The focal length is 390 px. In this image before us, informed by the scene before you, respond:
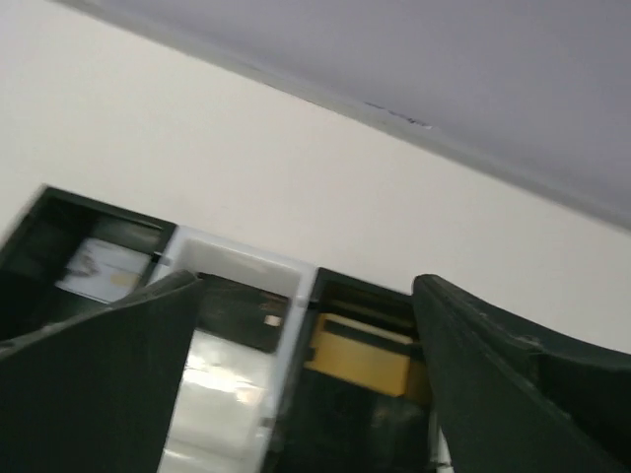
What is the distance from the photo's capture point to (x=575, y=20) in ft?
1.142

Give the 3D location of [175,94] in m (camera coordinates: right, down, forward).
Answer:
(-0.173, -0.176, 0.487)

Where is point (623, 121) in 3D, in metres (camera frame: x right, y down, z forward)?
(0.331, -0.119, 0.408)

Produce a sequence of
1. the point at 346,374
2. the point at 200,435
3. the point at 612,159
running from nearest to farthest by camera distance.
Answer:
the point at 200,435
the point at 346,374
the point at 612,159

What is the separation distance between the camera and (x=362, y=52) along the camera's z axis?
468 millimetres

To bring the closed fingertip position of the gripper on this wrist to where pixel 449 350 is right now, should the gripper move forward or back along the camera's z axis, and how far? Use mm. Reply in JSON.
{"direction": "back", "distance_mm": 38}

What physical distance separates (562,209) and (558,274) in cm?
9.9

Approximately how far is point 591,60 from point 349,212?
279 millimetres

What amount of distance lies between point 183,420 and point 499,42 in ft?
1.533

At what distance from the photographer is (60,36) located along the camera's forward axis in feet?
1.650

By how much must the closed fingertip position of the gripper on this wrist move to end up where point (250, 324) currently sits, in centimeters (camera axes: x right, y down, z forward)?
(-5.5, 6.6, 21.1)

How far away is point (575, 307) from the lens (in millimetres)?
435

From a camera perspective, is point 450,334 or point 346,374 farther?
point 346,374

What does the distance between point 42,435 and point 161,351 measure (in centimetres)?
4.6

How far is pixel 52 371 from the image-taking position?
65 millimetres

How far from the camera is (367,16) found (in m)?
0.426

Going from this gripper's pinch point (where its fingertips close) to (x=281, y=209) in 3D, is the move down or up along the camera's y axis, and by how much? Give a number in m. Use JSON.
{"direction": "up", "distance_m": 0.045}

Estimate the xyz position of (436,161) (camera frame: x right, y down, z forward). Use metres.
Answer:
(0.160, -0.094, 0.500)

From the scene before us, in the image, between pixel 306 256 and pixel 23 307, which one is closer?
pixel 23 307

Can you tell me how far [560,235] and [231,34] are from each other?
1.645 feet

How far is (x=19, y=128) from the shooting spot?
0.430m

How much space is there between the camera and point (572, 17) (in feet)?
1.141

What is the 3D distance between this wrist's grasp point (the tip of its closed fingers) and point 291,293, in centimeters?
21.4

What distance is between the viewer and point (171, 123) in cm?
46.5

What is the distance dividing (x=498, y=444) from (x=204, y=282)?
12.71 inches

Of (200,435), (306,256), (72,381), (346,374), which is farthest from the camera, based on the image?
(306,256)

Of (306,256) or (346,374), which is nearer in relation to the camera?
(346,374)
